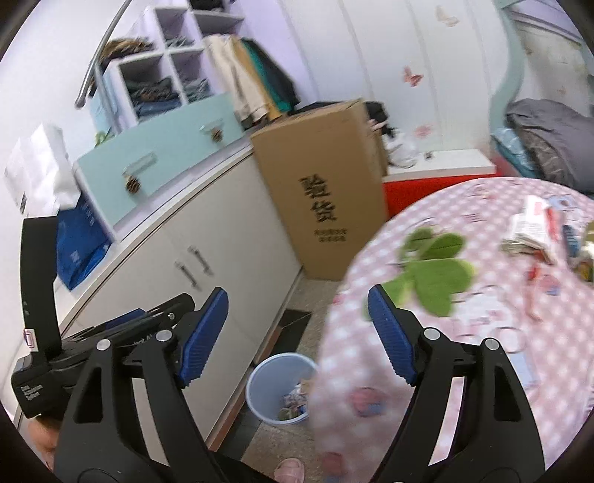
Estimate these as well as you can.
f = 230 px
Find the distance between the spot at 344,190 and the camera. Use millimetres. Roughly is fine. Just the number. Answer: 879
Depth to the spot at 149,163, please. Use millimetres. Roughly is fine. Just the number. Answer: 619
Does the spot at 386,188 lie farther from the camera than the spot at 202,349? True or false? Answer: true
